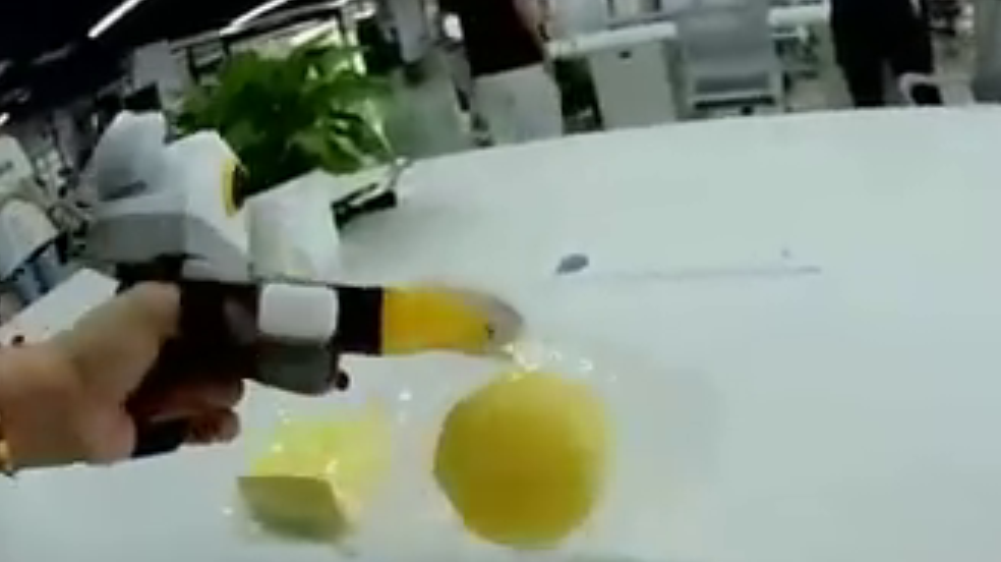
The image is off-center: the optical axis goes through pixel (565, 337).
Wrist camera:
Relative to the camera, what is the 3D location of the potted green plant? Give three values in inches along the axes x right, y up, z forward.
(-13.9, 10.5, 29.8)
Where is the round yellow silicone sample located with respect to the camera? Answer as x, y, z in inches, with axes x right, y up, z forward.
(-0.7, -2.1, 10.1)
